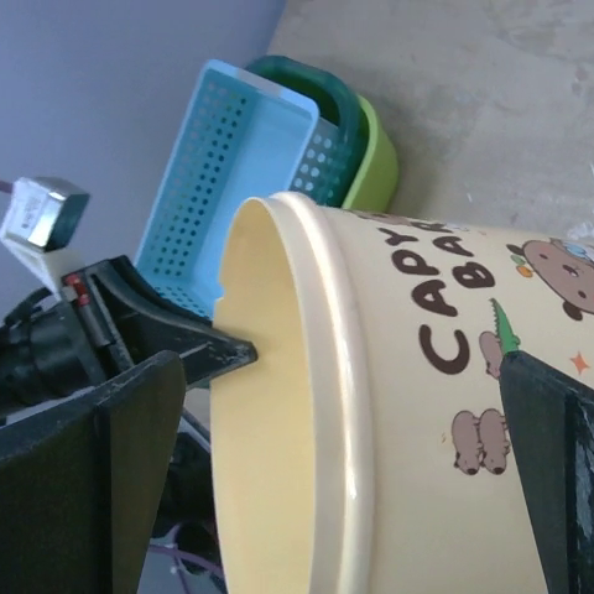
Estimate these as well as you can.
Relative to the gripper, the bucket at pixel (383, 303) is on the right.
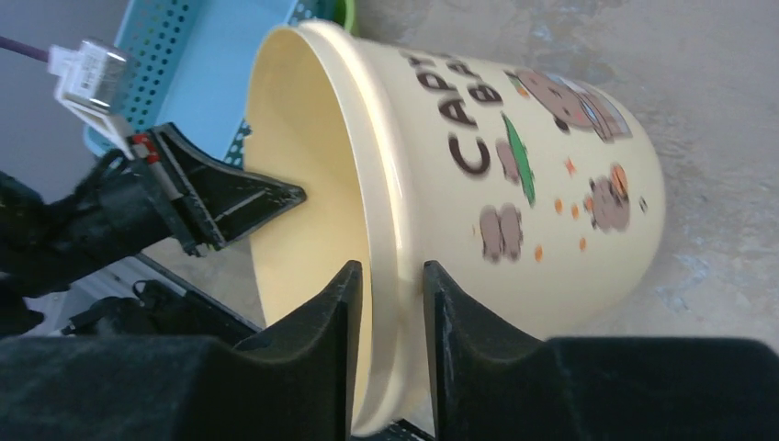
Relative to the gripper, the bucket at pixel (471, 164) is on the right.
